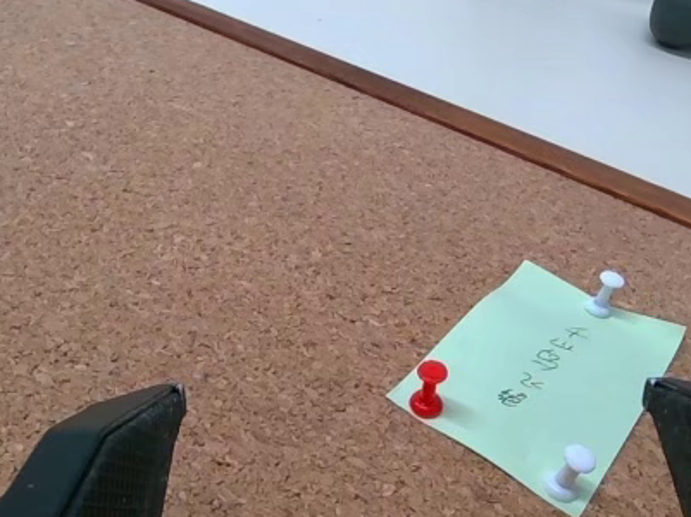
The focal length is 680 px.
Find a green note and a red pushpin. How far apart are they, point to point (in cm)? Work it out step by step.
Green note: at (540, 381), depth ≈ 17.3 cm
Red pushpin: at (426, 388), depth ≈ 15.6 cm
Gap across the image ≈ 3.1 cm
Depth gap = 17.3 - 15.6 = 1.7 cm
Distance = √(gap across the image² + depth gap²) = √(3.1² + 1.7²) = 3.5 cm
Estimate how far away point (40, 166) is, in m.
0.22
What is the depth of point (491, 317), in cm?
19.0
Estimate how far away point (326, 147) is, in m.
0.25
